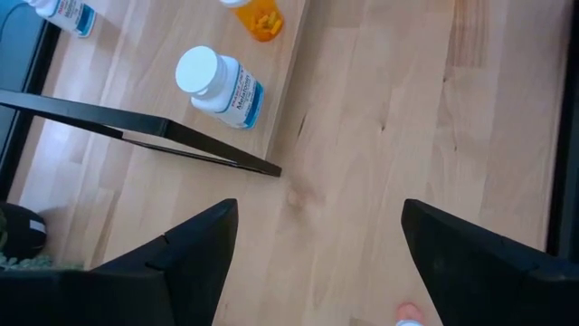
* **the black frame rail @ x=97, y=119 from gripper fingertips:** 0.16 m.
* **the white bottle @ x=222, y=86 from gripper fingertips:** 0.17 m.
